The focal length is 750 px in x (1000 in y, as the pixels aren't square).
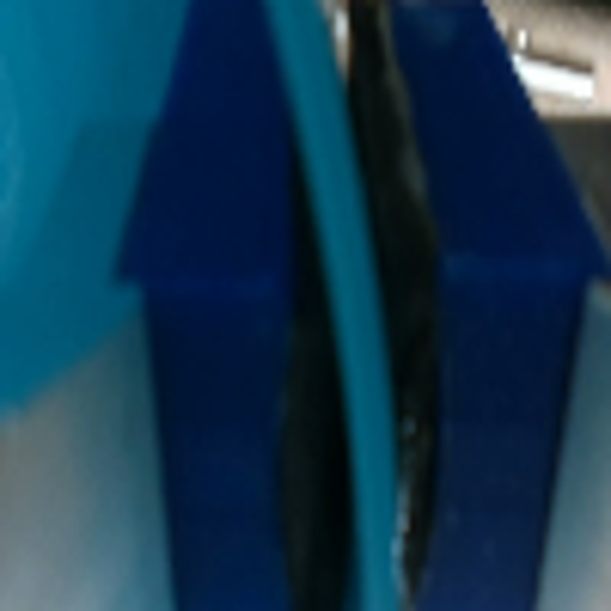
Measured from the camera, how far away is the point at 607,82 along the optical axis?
0.60 meters

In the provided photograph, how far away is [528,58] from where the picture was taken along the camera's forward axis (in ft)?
1.98

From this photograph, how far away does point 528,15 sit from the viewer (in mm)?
598

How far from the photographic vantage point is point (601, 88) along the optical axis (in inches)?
23.87

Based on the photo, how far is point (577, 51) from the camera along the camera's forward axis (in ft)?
1.95

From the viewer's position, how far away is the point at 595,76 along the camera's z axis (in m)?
0.60

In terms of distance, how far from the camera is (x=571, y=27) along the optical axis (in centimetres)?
59.4

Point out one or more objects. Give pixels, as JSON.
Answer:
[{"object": "bowl", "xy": [70, 235]}]
